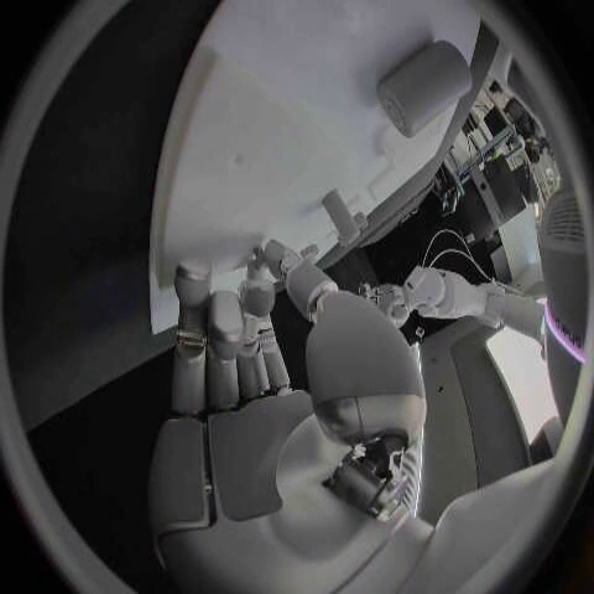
Question: am i right that the surface at <291, 131> is further from camera than the surface at <287, 177>
Return a boolean.
Answer: False

Question: I'd like to know the distance between the surface at <397, 157> and the surface at <352, 166>. Give it in cm.
Answer: About 9.4 cm.

Question: From where this photo was taken, how far away is the surface at <392, 155> (cm)?
Answer: About 14.5 cm.

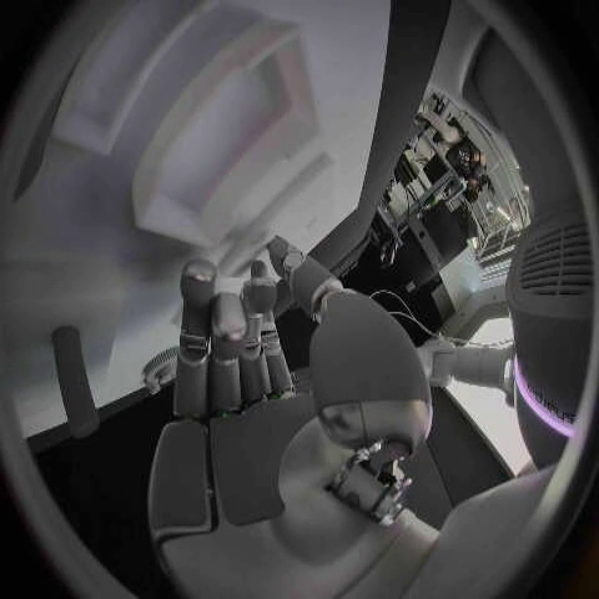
Question: am i right that the surface at <215, 230> is further from camera than the surface at <166, 225>
Return a boolean.
Answer: True

Question: I'd like to know the distance between the surface at <368, 124> and the surface at <166, 225>. Give it in cm.
Answer: About 14.6 cm.

Question: From where this photo was taken, how far away is the surface at <220, 253> (cm)?
Answer: About 11.3 cm.

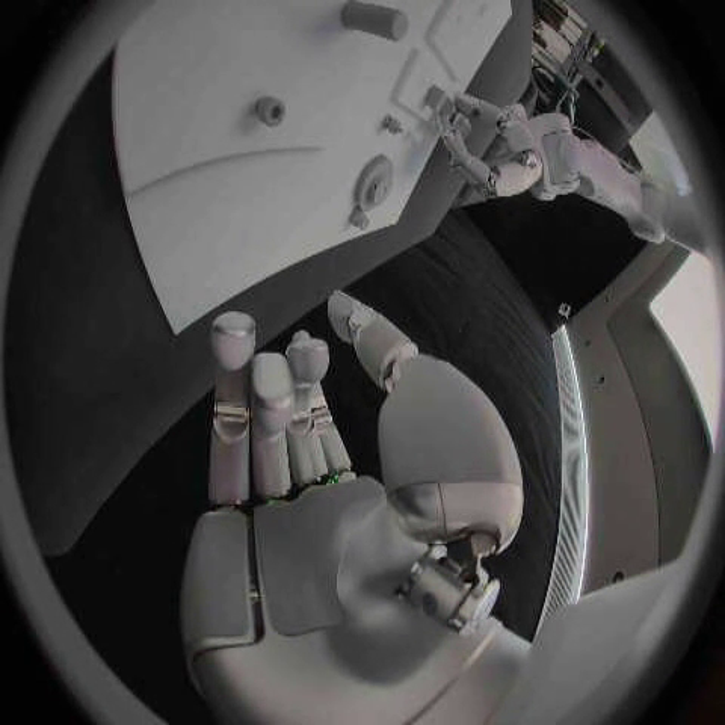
Question: am i right that the surface at <506, 372> is further from camera than the surface at <289, 156>
Return a boolean.
Answer: True

Question: I'd like to know the distance between the surface at <535, 342> and the surface at <289, 156>. Give it in cm.
Answer: About 196.9 cm.

Question: From where this photo was taken, how far away is the surface at <396, 302> (cm)?
Answer: About 133.7 cm.

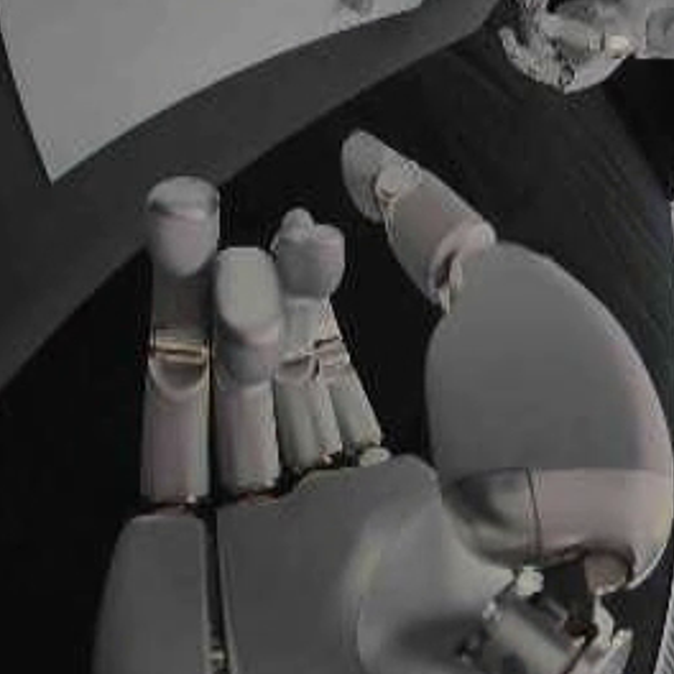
Question: am i right that the surface at <95, 266> is further from camera than the surface at <116, 141>
Return a boolean.
Answer: True

Question: I'd like to know the distance between the surface at <639, 289> and the surface at <95, 266>. Give it in cm.
Answer: About 180.0 cm.

Question: From where this photo was taken, how far away is the surface at <621, 164> (cm)?
Answer: About 127.4 cm.

